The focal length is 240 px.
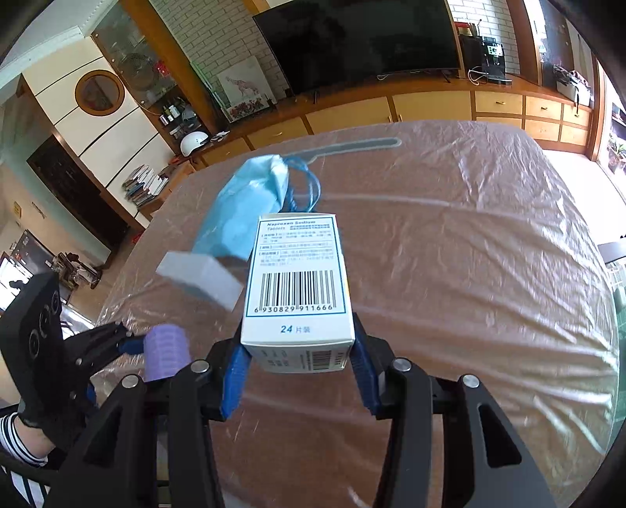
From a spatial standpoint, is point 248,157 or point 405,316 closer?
point 405,316

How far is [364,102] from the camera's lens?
1216 millimetres

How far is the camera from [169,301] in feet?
0.85

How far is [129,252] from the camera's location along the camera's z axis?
7.919 ft

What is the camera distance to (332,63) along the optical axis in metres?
1.17

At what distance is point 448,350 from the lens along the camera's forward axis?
0.413 ft

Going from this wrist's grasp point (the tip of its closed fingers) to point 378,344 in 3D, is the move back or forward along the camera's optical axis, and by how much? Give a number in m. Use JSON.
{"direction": "back", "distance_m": 0.037}

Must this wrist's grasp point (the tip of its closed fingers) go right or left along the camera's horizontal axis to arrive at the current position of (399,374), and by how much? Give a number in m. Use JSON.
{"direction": "right", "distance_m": 0.033}

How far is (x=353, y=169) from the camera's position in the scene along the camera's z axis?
267mm

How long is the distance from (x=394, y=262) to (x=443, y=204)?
79 millimetres

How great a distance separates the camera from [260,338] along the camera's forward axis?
3.76 inches

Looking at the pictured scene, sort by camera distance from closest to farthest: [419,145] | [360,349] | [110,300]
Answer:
[360,349] < [419,145] < [110,300]

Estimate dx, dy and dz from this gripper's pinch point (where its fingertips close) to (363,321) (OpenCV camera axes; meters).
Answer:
(0.042, 0.005, 0.033)

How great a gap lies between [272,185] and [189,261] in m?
0.11

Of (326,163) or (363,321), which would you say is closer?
(363,321)

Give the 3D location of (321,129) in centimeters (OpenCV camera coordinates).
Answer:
(12.9, -88.8, 143.1)

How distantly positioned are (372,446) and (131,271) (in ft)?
1.43

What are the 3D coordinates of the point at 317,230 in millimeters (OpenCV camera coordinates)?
(8, -18, 132)

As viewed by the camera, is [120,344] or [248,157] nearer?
[120,344]

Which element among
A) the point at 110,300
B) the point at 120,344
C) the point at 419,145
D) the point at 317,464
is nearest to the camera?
the point at 317,464

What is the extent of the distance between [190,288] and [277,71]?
6.690 ft

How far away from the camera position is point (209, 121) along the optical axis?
1.68 meters

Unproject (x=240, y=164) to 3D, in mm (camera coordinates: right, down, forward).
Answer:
(-112, -179, 403)

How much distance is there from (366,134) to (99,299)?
328.9 cm

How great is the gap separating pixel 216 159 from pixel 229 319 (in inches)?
73.34

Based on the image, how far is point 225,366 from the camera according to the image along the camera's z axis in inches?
3.31

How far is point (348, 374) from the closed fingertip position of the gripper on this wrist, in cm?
4.9
